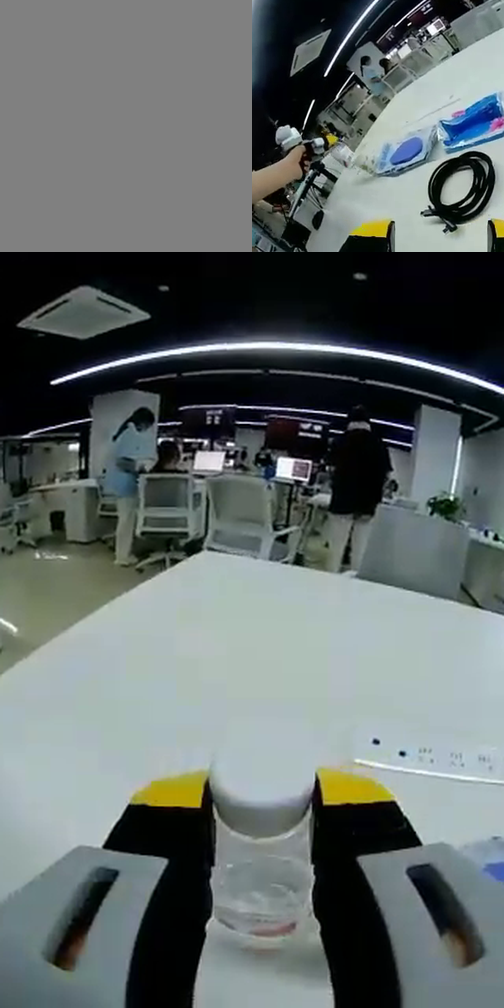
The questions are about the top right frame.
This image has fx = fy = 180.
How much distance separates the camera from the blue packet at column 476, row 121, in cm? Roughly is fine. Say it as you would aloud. Twenty-seven centimetres.
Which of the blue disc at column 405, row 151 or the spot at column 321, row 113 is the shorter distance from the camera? The blue disc at column 405, row 151.
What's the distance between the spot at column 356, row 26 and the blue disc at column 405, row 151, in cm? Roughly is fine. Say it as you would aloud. Four hundred seventy-one centimetres.
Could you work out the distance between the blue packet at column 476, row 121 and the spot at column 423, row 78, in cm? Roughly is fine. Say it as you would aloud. Eighty-two centimetres.
